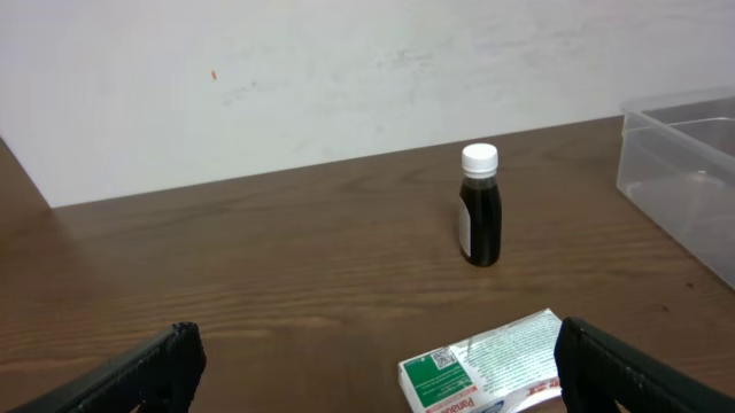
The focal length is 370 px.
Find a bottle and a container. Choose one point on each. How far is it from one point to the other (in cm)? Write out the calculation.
Bottle: at (480, 211), depth ≈ 32.9 cm
Container: at (678, 156), depth ≈ 32.7 cm
Gap across the image ≈ 18.3 cm
Depth gap = 32.9 − 32.7 = 0.2 cm
Straight-line distance = √(gap across the image² + depth gap²) = √(18.3² + 0.2²) = 18.3 cm
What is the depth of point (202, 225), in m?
0.508
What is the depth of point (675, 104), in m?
0.376
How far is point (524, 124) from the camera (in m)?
0.601
